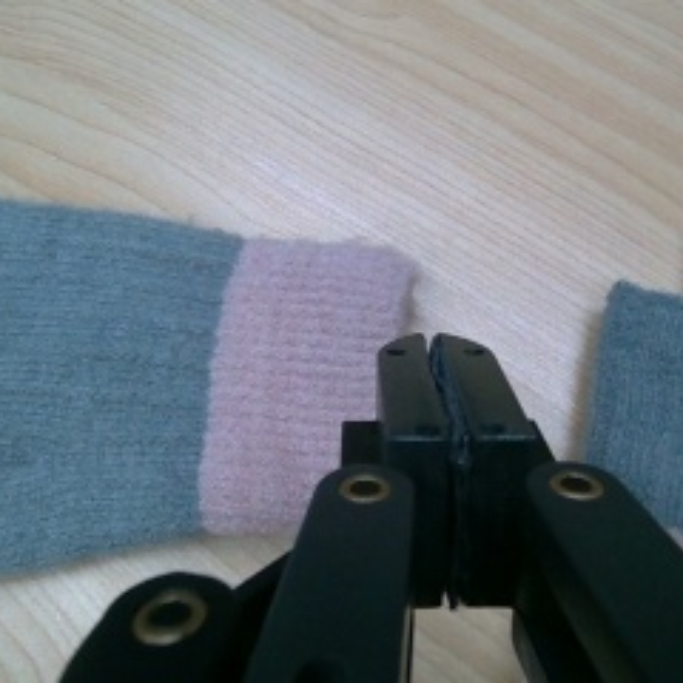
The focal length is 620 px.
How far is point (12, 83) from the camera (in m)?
0.223
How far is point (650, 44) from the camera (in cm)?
22.3
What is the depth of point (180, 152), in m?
0.210
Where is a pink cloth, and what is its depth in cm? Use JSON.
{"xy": [317, 294], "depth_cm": 17.3}
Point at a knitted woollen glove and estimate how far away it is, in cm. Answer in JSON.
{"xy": [115, 359], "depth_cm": 17.0}
